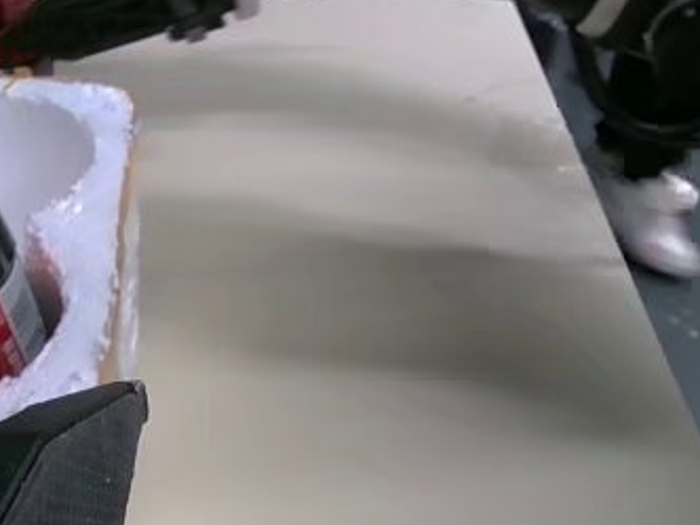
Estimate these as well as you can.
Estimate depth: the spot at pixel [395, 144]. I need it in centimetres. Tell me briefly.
Maybe 48.5cm.

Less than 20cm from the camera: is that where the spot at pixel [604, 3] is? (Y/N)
N

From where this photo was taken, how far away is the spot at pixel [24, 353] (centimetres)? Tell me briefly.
Looks like 22.4cm.

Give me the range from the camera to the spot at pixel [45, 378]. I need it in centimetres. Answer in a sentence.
Its depth is about 20.9cm.

